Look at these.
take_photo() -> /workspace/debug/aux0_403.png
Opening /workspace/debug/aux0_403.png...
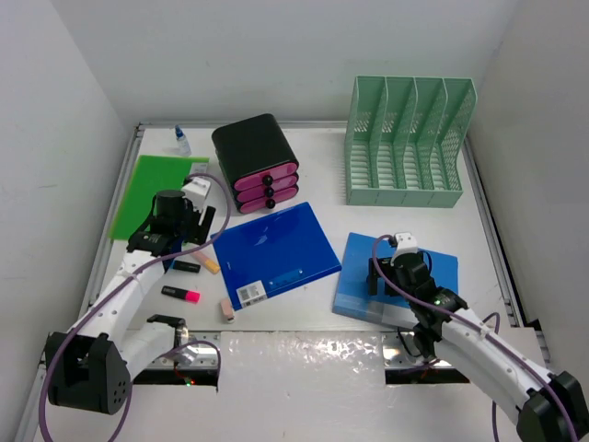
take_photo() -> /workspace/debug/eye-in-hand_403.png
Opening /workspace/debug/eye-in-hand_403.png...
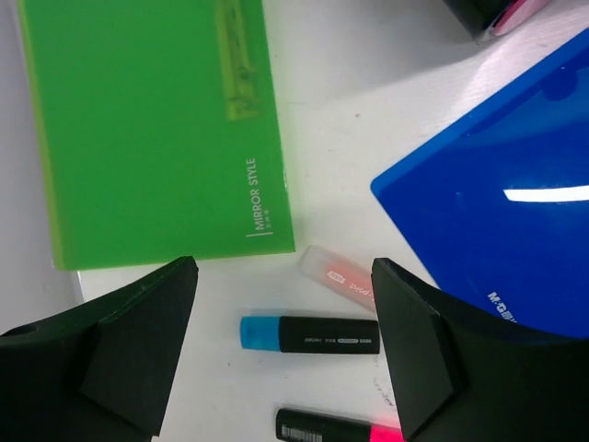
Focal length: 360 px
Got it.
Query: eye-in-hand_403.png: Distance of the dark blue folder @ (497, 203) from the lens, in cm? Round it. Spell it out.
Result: twenty-two centimetres
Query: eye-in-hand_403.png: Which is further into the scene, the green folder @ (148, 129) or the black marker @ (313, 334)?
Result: the green folder
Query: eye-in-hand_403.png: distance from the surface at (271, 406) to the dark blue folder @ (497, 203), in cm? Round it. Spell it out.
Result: twenty-two centimetres
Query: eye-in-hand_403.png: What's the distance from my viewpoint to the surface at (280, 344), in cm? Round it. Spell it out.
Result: twenty-six centimetres
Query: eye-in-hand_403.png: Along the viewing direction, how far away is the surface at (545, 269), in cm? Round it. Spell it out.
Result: twenty-two centimetres
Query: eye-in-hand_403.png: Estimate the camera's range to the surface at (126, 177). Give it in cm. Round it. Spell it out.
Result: thirty-one centimetres
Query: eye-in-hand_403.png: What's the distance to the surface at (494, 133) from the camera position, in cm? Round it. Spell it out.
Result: twenty-two centimetres
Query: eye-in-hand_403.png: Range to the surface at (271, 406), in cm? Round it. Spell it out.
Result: twenty-nine centimetres
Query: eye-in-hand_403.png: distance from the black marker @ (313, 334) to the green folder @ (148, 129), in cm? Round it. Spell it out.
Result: twenty-one centimetres
